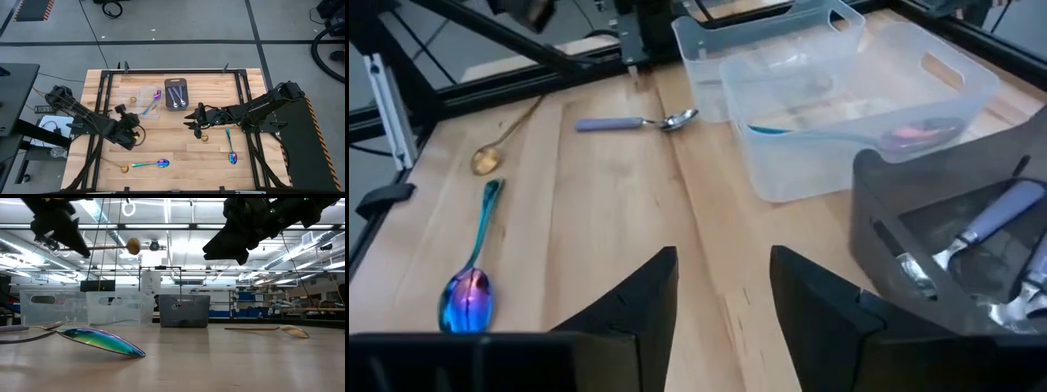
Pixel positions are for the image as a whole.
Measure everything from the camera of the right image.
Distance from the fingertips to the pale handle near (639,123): 35 centimetres.
